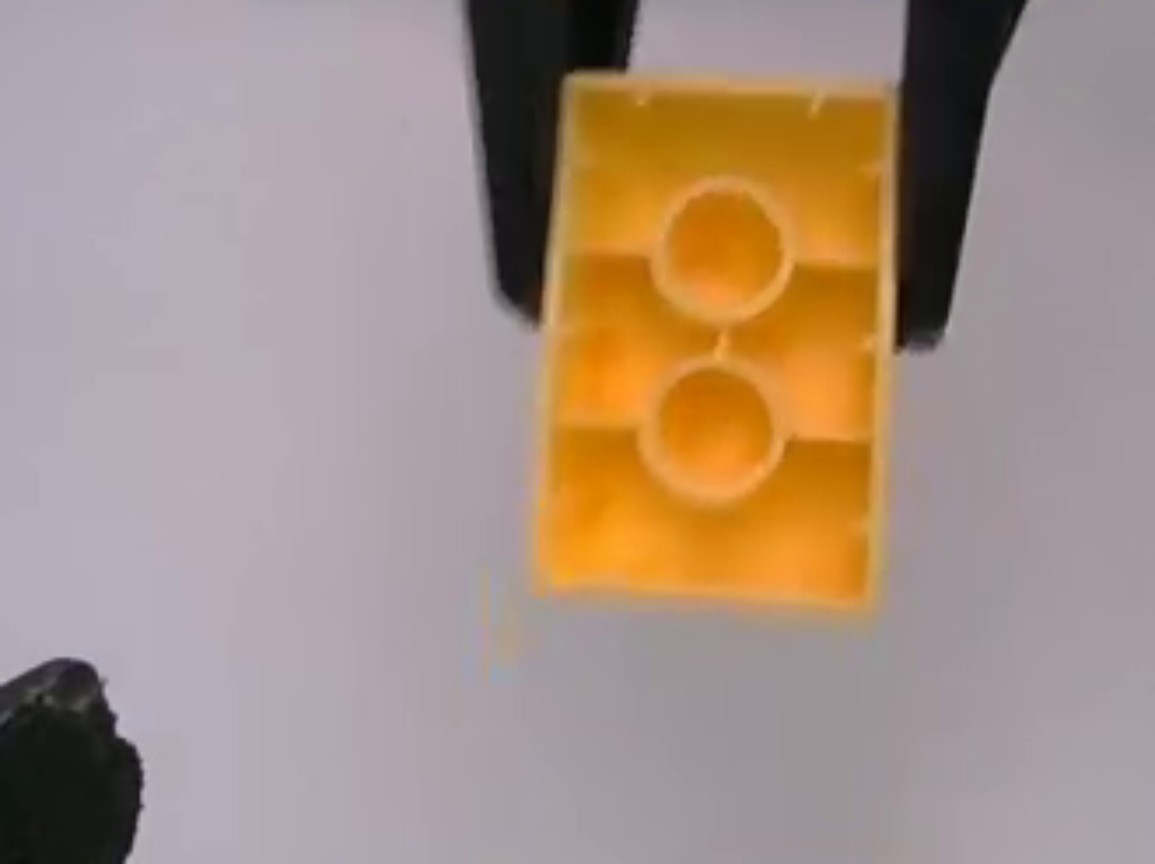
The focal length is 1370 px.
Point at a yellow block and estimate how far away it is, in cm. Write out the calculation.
Location: (722, 232)
Edge pixels: (704, 599), (731, 85)
Size in the image = √((731 - 704)² + (599 - 85)²) = 515 px
True size ≈ 4.7 cm
Depth = focal length · true size / size in the image = 1370 · 4.7 / 515 = 12.5 cm
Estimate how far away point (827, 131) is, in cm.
12.8
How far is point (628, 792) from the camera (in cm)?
33.6
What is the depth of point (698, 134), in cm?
12.9
